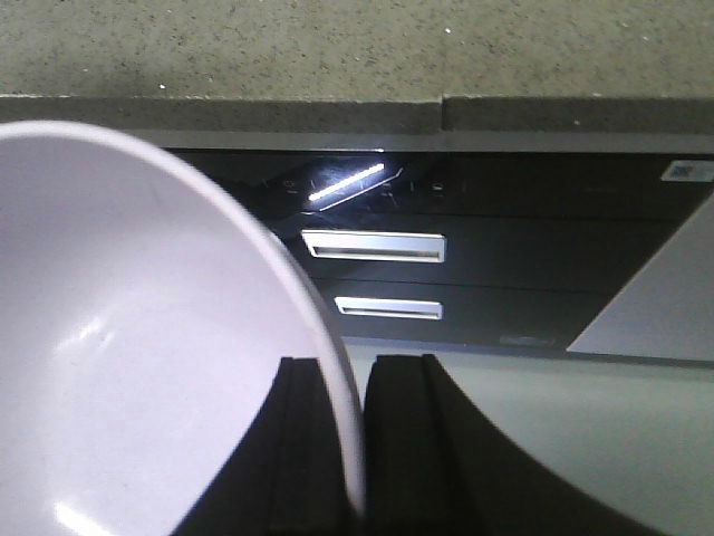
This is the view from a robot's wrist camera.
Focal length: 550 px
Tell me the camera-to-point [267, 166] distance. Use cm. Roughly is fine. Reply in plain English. That's 52 centimetres.
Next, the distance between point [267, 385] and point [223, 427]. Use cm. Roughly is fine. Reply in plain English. Estimated: 2 centimetres.
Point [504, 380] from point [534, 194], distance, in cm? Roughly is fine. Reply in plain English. approx 70 centimetres
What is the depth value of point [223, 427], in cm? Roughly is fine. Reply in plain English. Somewhere near 15 centimetres.
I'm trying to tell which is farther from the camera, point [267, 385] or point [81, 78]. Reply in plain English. Point [81, 78], by depth.
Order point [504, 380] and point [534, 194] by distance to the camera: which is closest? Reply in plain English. Point [534, 194].
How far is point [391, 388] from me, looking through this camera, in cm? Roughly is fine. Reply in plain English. 10 centimetres from the camera.
